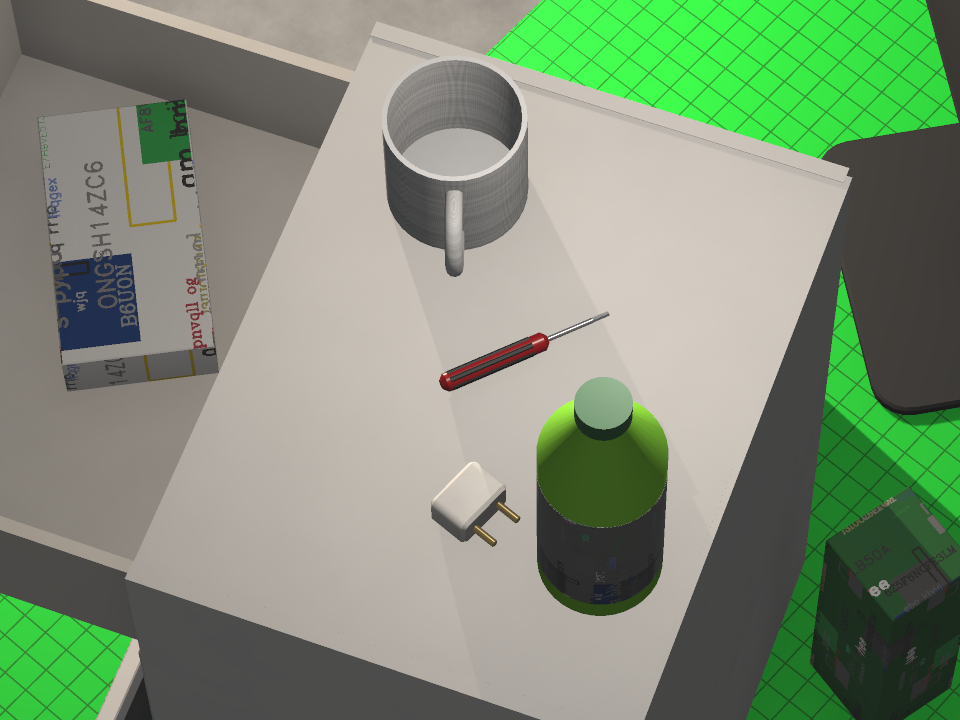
Would you say the bottle at x=601, y=500 sits under 1 m away from the camera?
no

Depth to the box at x=126, y=246, please. [meters] Tell me briefly.
2.53 m or so.

ok so the mug at x=455, y=154 and the spot at x=902, y=262, which one is further away from the camera in this shot
Answer in a sentence.
The spot at x=902, y=262 is farther.

